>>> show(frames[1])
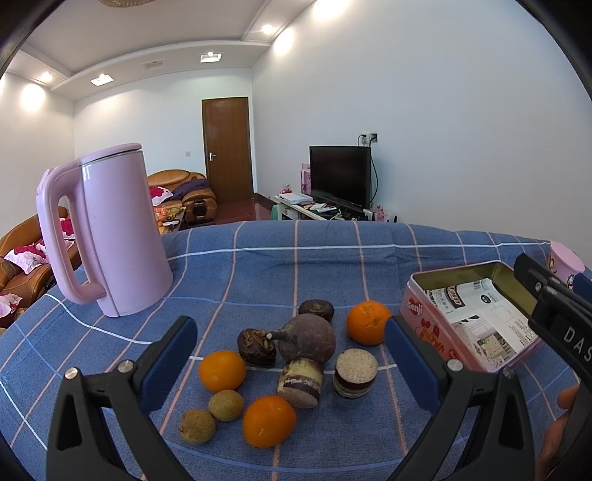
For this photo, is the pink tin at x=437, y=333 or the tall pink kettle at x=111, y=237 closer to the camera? the pink tin
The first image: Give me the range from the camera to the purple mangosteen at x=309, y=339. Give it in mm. around 166 millimeters
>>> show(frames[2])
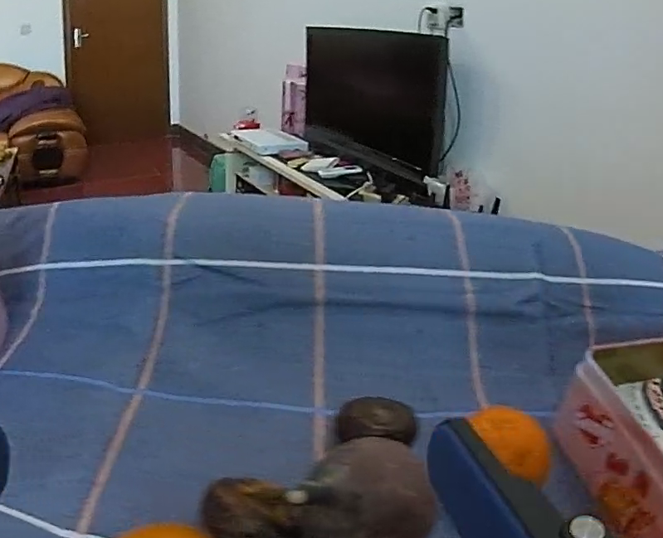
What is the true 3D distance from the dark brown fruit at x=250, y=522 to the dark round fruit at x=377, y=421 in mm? around 77 millimeters
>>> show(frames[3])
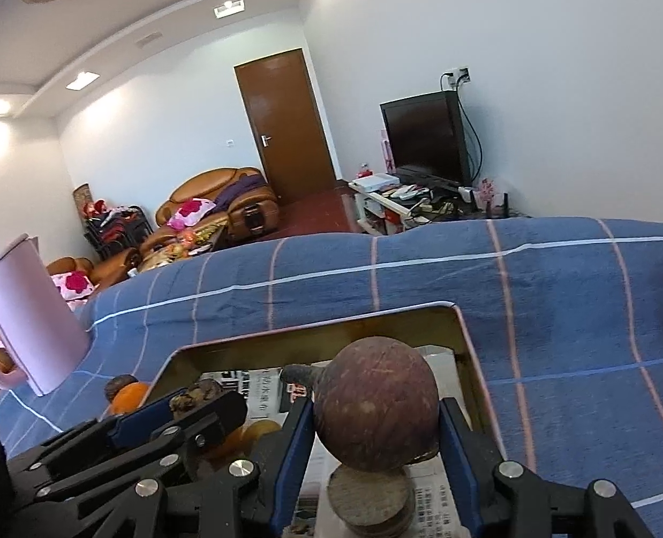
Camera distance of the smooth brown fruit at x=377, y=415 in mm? around 89 millimeters
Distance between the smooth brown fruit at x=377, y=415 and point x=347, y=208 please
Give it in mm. around 3423 millimeters
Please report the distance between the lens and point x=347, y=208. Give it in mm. around 3440 millimeters
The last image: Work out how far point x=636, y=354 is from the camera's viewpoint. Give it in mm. around 139 millimeters
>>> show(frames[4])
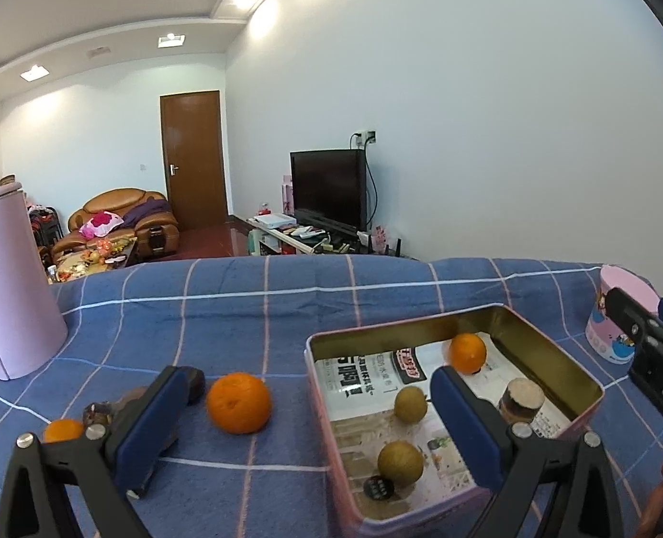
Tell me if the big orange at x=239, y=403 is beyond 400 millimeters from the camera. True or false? false
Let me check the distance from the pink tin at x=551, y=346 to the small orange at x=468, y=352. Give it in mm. around 79 millimeters
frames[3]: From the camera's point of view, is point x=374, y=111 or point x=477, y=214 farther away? point x=374, y=111
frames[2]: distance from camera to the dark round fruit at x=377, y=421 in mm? around 212 millimeters
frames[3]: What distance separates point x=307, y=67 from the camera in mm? around 3766 millimeters
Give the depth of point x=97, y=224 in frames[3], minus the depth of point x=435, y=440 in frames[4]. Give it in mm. 3151 millimeters
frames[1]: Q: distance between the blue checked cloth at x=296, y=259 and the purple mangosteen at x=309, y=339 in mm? around 154 millimeters
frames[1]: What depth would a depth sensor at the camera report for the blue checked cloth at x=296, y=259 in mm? around 308 millimeters
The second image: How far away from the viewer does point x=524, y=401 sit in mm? around 263 millimeters
